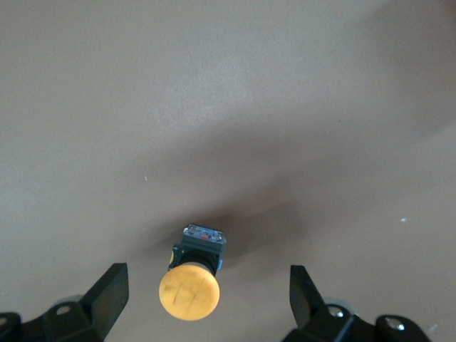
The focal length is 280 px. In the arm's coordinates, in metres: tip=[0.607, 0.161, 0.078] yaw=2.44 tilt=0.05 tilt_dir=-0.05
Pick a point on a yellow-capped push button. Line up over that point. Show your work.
Yellow-capped push button: pixel (192, 288)
Spot straight below the gripper: (219, 232)
Offset right in the picture ≈ -0.013 m
Offset up in the picture ≈ -0.015 m
Picture right, in the arm's axes = (cos(yaw), sin(yaw)) = (cos(2.44), sin(2.44)) = (-0.764, 0.645)
Picture up, in the arm's axes = (-sin(yaw), cos(yaw)) = (-0.645, -0.764)
Move = offset right × picture right + offset up × picture up = -0.013 × (-0.764, 0.645) + (-0.015) × (-0.645, -0.764) = (0.020, 0.003) m
New position = tip + move = (0.607, 0.161) + (0.020, 0.003) = (0.627, 0.164) m
Distance to move = √(0.020² + 0.003²) = 0.02022 m
Lined up already (within 0.02 m)? 0.02022 ≥ 0.02, so no
